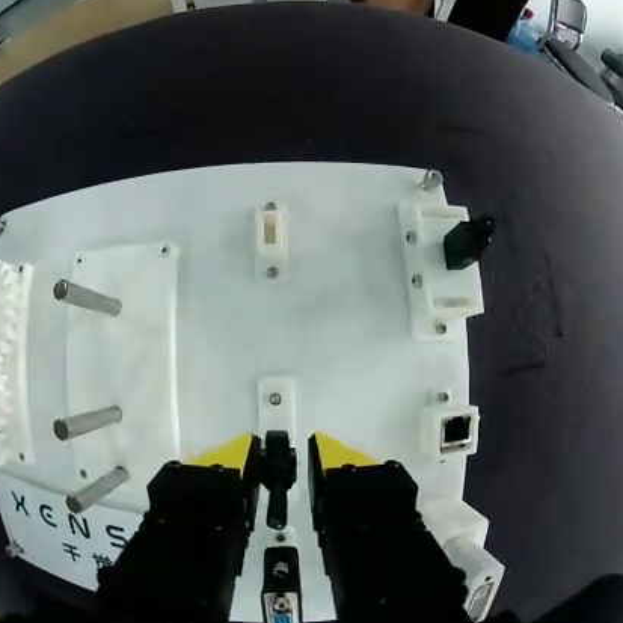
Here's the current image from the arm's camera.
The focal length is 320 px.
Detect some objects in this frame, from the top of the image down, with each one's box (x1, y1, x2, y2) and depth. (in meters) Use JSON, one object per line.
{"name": "white plastic bracket", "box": [398, 202, 484, 341], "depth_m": 0.123}
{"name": "white plastic bracket", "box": [255, 202, 290, 284], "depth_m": 0.138}
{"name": "metal peg", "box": [53, 279, 122, 317], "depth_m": 0.091}
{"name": "white plastic bracket", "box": [258, 377, 302, 450], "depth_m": 0.133}
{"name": "white plastic bracket", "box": [419, 401, 480, 460], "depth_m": 0.121}
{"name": "metal peg", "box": [53, 406, 122, 440], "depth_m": 0.085}
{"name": "metal peg", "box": [66, 466, 130, 513], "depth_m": 0.082}

